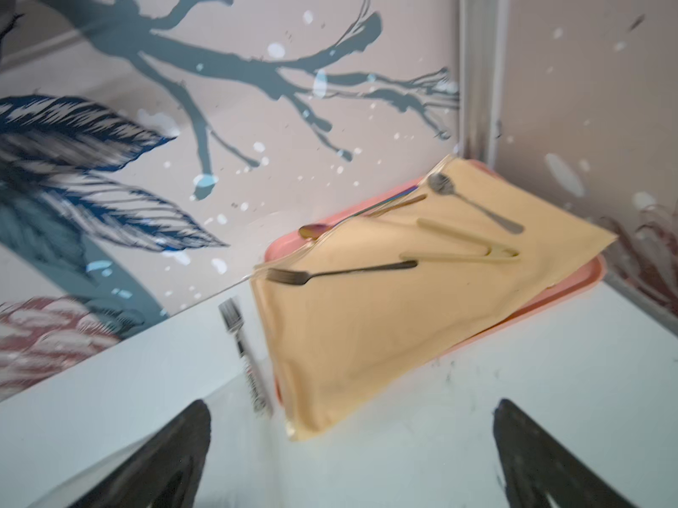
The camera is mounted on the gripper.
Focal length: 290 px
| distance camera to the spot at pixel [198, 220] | 440 mm |
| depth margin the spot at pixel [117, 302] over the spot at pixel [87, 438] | 110 mm |
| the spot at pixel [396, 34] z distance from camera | 389 mm |
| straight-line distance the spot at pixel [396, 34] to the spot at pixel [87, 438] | 625 mm |
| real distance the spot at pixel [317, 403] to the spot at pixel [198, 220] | 308 mm |
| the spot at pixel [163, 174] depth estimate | 392 mm |
